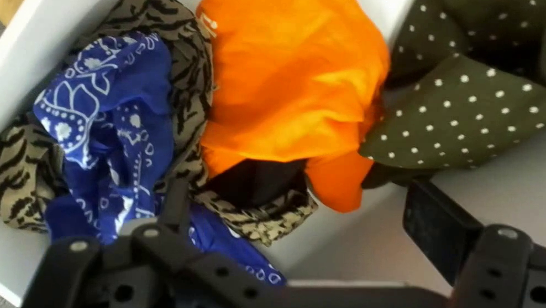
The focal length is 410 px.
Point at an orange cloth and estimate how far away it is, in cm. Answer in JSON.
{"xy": [292, 57], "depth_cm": 26.6}
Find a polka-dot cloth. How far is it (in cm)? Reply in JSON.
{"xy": [463, 117], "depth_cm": 25.3}
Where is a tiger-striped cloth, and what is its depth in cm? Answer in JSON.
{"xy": [190, 92], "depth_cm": 27.0}
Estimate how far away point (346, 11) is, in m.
0.266
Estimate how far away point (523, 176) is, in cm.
25.8
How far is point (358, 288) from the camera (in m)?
0.095
